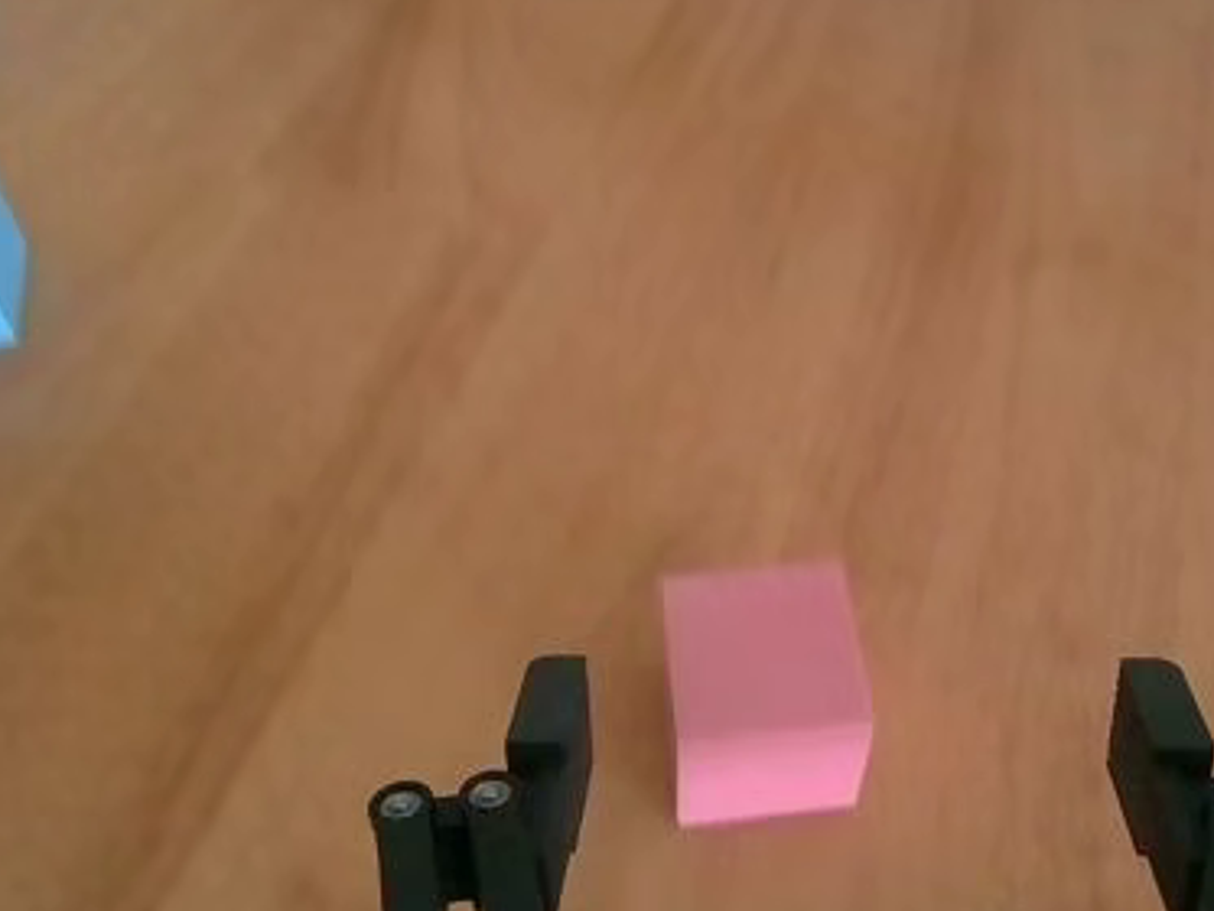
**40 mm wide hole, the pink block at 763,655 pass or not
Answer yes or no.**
Yes.

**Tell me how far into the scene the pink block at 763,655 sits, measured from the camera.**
0.200 m.

